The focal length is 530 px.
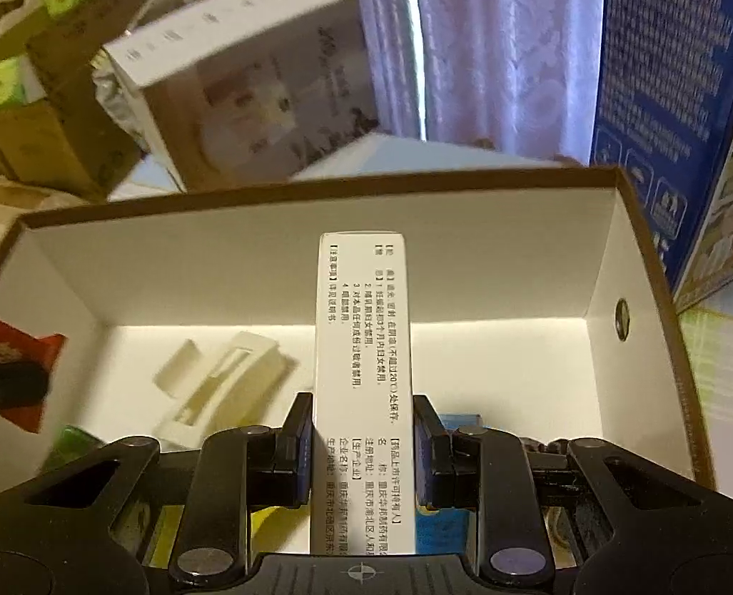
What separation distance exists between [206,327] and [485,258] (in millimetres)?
189

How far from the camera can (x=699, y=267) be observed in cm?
26.0

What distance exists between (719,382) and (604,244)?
0.391 ft

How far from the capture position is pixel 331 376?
0.13m

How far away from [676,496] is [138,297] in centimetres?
32.7

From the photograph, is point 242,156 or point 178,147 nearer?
point 178,147

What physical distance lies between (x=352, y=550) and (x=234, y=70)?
0.33m

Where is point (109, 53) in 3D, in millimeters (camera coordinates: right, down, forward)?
(-212, -200, 369)

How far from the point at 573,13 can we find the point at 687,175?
104.0 cm

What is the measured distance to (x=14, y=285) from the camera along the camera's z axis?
0.897 feet

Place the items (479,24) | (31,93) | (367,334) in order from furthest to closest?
1. (479,24)
2. (31,93)
3. (367,334)

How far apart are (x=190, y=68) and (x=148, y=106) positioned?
0.127 ft

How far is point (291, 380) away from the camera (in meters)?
0.31

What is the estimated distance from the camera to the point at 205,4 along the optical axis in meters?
0.40

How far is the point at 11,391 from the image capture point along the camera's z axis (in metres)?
0.18

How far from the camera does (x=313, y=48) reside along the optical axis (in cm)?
37.1

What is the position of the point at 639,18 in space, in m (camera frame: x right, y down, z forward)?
(0.128, -0.129, 0.200)

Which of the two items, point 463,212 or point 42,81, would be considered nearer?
point 463,212

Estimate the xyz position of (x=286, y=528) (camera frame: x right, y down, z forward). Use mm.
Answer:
(-41, 119, 254)

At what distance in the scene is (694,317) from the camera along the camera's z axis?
0.967ft

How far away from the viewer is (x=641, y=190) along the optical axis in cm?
25.8

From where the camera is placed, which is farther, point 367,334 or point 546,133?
point 546,133

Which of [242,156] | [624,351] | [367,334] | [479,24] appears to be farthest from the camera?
[479,24]
